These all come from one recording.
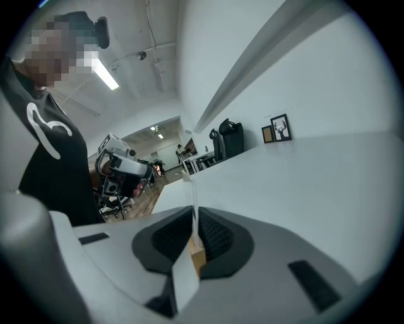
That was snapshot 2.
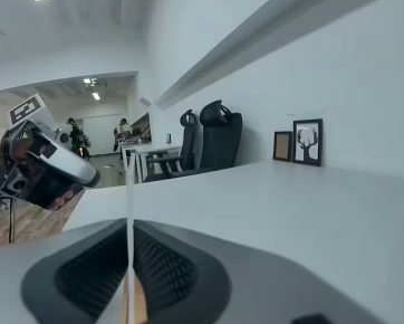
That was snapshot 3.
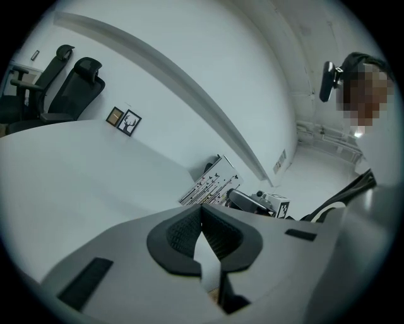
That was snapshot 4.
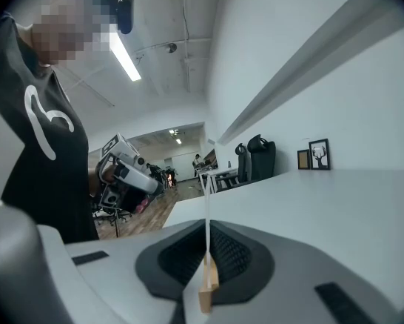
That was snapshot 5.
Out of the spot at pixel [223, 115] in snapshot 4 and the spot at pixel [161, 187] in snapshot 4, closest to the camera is the spot at pixel [161, 187] in snapshot 4.
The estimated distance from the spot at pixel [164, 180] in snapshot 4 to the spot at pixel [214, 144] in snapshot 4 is 0.8 meters.
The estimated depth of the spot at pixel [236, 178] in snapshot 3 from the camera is 0.7 meters.
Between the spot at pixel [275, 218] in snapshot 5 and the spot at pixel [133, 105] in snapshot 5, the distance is 3.7 meters.
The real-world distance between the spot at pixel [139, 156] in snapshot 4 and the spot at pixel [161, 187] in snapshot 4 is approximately 0.3 meters.
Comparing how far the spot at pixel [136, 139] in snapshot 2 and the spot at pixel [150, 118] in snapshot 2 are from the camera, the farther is the spot at pixel [136, 139] in snapshot 2.
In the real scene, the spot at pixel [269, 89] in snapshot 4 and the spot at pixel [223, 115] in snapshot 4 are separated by 0.9 meters, point to point.
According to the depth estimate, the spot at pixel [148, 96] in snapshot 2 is 2.4 meters from the camera.
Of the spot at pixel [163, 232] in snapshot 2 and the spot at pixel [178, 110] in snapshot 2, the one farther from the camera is the spot at pixel [178, 110] in snapshot 2.
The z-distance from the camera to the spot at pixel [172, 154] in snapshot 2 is 4.3 meters.
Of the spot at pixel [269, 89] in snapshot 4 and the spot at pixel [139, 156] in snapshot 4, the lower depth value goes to the spot at pixel [139, 156] in snapshot 4.
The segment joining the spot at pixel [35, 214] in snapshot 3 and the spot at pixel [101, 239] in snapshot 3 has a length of 2.5 meters.
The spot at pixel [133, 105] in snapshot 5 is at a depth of 2.7 meters.
